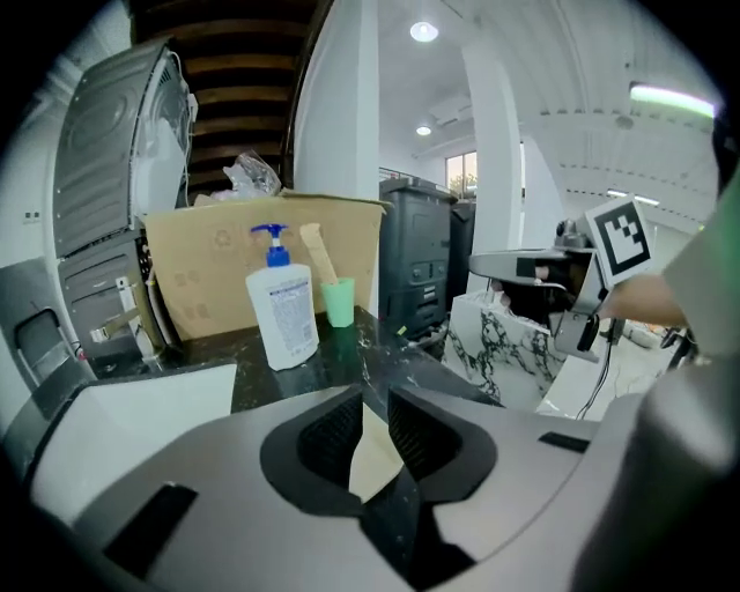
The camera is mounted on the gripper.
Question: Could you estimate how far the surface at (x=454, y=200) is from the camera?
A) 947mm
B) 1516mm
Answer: A

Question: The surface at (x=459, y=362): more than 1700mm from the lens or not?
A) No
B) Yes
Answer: A

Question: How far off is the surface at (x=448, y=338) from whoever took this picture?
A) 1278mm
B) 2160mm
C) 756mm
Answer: C

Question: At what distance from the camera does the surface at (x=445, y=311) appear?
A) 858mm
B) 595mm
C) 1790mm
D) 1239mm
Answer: D

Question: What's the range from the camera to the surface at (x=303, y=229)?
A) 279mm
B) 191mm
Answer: A

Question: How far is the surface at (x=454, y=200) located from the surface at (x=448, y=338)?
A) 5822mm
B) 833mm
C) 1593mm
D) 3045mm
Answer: B

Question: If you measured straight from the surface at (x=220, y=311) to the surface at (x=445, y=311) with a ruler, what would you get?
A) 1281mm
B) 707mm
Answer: A

